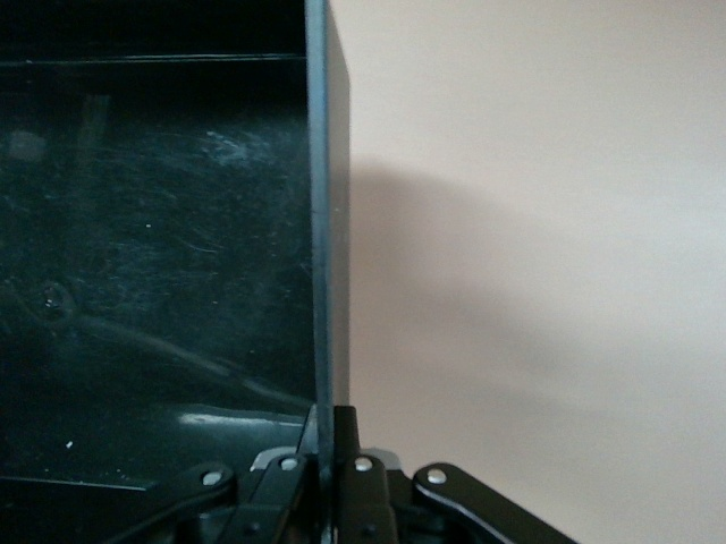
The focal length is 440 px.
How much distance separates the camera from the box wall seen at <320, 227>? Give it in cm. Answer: ~10.5 cm.
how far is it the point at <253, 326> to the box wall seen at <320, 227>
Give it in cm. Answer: ~12.8 cm.
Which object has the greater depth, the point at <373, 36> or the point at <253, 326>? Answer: The point at <373, 36>.
